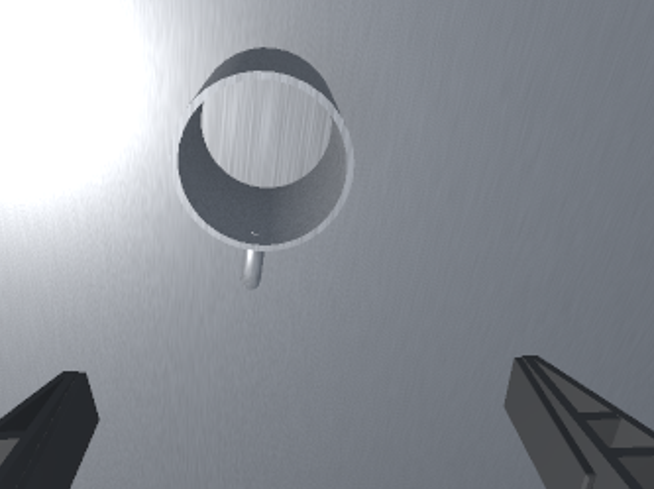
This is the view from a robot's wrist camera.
(1) left or right for the mug
Solution: Left.
(2) Is point (639, 144) within a radius of 200 millimeters around the gripper fingertips?
Solution: No.
(3) what move, relative to the hand itself, reaches point (181, 89)
A rough figure will do.
Solution: Left 58 millimeters, then up 31 millimeters, then forward 204 millimeters.
